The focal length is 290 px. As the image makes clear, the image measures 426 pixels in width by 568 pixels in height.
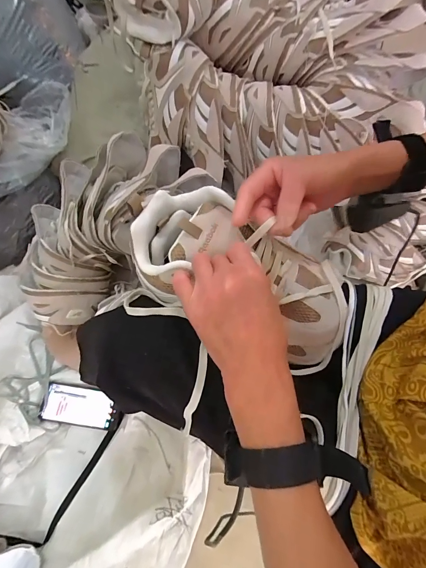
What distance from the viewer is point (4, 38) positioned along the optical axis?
0.76 m

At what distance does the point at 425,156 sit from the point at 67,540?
0.82 m

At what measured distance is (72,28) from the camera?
920 millimetres

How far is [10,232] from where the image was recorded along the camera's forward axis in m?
0.73

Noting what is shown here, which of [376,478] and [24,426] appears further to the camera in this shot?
[24,426]

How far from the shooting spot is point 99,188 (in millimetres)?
541

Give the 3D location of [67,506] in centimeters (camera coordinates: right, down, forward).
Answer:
(-28.5, 43.5, 57.3)

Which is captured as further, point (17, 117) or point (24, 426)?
point (17, 117)

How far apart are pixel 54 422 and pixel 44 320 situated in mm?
222

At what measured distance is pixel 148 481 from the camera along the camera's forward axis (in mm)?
579

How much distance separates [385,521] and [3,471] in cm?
67.5

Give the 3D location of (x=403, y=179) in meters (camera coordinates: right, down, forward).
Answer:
(0.190, -0.104, 0.292)

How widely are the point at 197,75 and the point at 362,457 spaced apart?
0.59 metres

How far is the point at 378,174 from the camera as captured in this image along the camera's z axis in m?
0.28

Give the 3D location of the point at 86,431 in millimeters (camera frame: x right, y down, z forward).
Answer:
(-266, 310, 613)

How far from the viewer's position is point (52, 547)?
0.56 m

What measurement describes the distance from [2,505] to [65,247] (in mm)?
511

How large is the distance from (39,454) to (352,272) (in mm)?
787

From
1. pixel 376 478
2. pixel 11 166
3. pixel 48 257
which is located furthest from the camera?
pixel 11 166

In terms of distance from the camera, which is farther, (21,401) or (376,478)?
(21,401)

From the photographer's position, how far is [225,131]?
1.687 ft

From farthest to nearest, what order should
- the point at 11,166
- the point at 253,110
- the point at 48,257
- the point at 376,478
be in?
the point at 11,166, the point at 48,257, the point at 253,110, the point at 376,478

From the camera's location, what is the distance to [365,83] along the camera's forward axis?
0.51 meters
